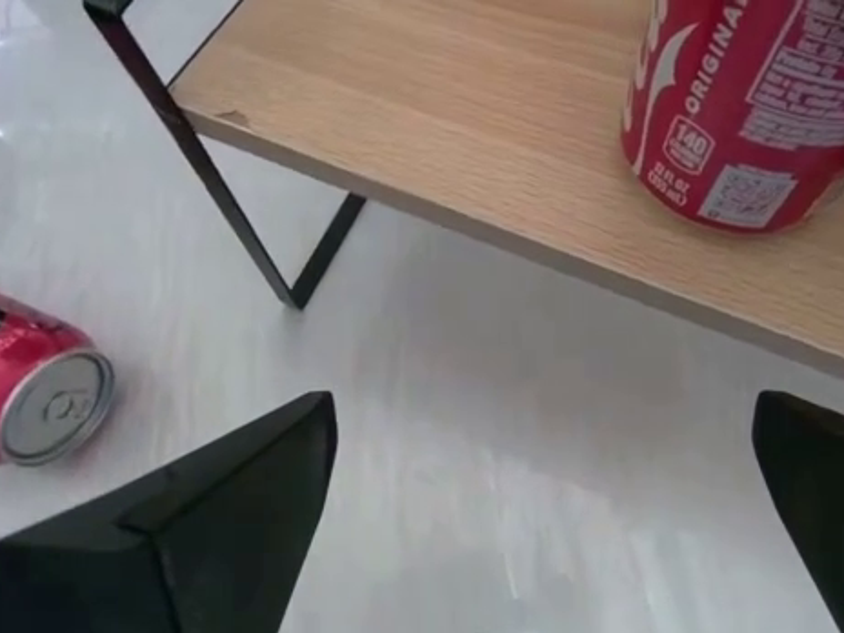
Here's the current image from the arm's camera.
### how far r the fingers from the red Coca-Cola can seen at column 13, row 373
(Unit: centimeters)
About 23.6 centimetres

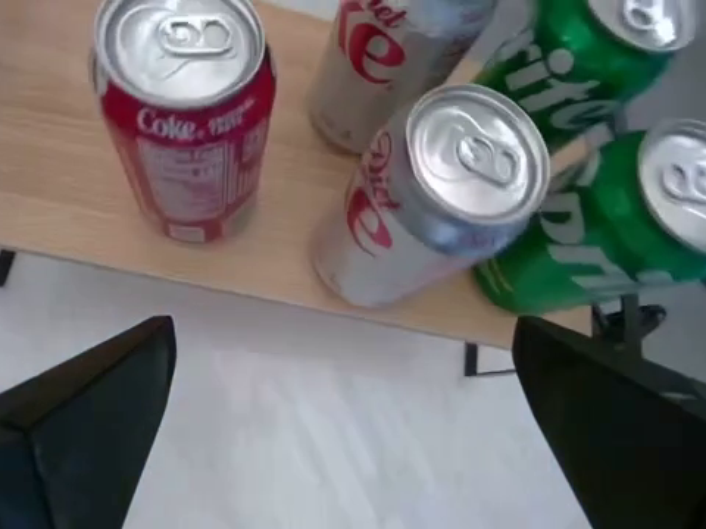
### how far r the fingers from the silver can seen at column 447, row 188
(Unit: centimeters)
About 7.4 centimetres

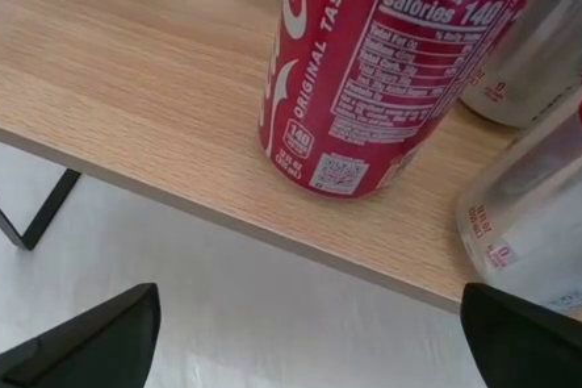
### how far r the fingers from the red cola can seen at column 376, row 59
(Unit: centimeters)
About 6.9 centimetres

